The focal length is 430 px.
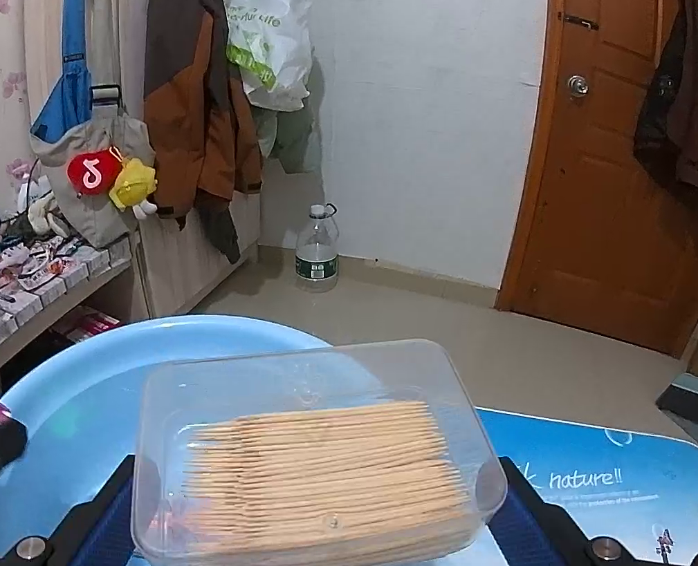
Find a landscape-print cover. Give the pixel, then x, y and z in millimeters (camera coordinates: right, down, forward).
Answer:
(628, 527), at (234, 186, 244)

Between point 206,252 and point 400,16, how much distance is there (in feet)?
3.458

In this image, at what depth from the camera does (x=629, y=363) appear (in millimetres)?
1365

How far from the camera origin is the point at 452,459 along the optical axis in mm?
98

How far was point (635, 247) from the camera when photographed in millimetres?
1329

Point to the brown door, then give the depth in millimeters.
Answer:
[628, 142], 1186 millimeters

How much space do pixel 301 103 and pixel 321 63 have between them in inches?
15.10

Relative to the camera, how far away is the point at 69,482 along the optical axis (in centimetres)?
21.9

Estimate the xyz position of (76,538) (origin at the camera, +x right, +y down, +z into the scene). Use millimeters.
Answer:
(-55, 51, 61)

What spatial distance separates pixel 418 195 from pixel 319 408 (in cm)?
149.4

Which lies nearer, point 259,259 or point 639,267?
point 639,267

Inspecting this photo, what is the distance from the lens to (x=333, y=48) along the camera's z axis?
135.2 cm

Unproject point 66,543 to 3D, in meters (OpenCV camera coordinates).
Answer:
(-0.057, 0.051, 0.059)

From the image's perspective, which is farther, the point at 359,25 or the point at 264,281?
the point at 264,281

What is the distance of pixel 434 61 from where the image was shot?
4.226 ft

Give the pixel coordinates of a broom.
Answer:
[697,397]

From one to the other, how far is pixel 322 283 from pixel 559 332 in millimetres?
955

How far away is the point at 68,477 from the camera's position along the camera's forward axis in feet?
0.717

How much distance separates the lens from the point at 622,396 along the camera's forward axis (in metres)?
1.204

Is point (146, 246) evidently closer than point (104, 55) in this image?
No
